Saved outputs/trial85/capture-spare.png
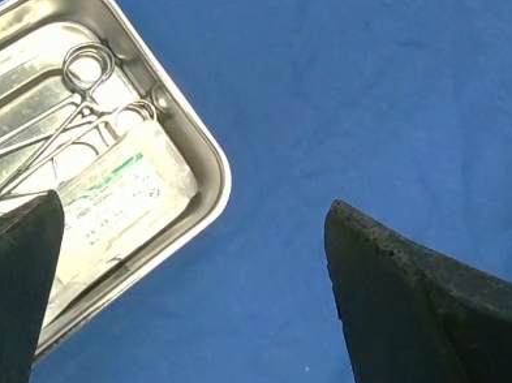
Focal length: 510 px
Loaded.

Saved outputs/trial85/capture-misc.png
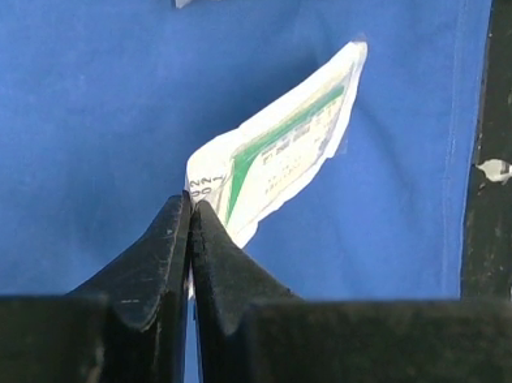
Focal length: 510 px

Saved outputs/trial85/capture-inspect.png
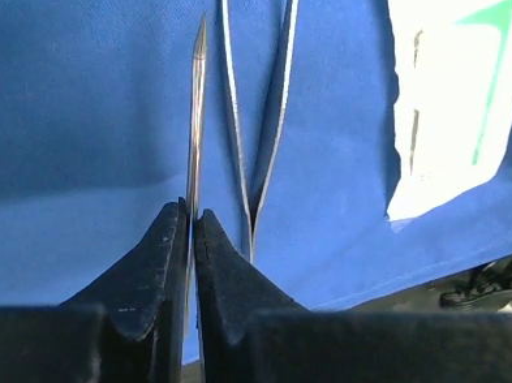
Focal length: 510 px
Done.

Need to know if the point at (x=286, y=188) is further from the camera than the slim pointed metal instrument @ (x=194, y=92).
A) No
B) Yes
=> B) Yes
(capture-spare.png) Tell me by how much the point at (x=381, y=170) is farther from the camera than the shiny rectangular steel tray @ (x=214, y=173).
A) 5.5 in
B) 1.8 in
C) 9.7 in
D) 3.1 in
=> D) 3.1 in
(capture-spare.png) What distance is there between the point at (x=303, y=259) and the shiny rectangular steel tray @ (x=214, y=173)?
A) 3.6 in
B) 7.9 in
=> A) 3.6 in
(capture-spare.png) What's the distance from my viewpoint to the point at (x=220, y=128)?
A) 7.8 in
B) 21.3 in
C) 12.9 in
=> C) 12.9 in
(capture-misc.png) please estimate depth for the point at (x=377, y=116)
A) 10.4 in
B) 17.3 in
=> A) 10.4 in
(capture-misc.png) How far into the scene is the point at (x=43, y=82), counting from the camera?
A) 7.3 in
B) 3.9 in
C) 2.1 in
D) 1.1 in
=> A) 7.3 in
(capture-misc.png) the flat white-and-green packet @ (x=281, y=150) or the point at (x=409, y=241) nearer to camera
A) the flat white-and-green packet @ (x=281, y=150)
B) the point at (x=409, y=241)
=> A) the flat white-and-green packet @ (x=281, y=150)
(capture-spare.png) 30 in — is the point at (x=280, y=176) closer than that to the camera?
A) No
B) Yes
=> B) Yes
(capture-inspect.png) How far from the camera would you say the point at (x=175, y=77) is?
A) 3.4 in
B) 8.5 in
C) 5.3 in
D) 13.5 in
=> C) 5.3 in
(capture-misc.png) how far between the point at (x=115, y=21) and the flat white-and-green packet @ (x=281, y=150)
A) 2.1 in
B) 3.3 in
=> B) 3.3 in
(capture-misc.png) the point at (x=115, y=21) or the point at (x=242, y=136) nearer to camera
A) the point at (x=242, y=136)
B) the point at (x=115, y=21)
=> A) the point at (x=242, y=136)
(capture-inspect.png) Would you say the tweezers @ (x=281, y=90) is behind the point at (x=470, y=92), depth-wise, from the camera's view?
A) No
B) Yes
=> A) No
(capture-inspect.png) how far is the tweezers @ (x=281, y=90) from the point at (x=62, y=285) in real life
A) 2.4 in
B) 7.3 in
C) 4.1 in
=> C) 4.1 in
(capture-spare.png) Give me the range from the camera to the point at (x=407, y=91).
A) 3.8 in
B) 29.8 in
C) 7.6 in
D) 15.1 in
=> D) 15.1 in
